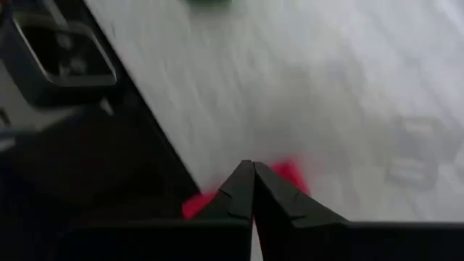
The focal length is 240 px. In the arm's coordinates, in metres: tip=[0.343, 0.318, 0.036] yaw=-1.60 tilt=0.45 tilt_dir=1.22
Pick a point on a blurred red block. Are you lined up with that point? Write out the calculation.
Blurred red block: at (294, 174)
Going straight down, the gripper lands at: (274, 152)
Gap right in the picture ≈ 0.012 m
Gap up in the picture ≈ -0.012 m
Picture right, in the arm's axes = (cos(yaw), sin(yaw)) = (cos(-1.60), sin(-1.60)) = (-0.029, -1.000)
Picture up, in the arm's axes = (-sin(yaw), cos(yaw)) = (1.000, -0.029)
Move = gap right * picture right + gap up * picture up = 0.012 * (-0.029, -1.000) + (-0.012) * (1.000, -0.029) = (-0.012, -0.012) m
New position = tip + move = (0.343, 0.318) + (-0.012, -0.012) = (0.331, 0.306) m
Length of the move = sqrt((-0.012)^2 + (-0.012)^2) = 0.017 m
Lined up (within 0.02 m)? 0.017 < 0.02, so yes
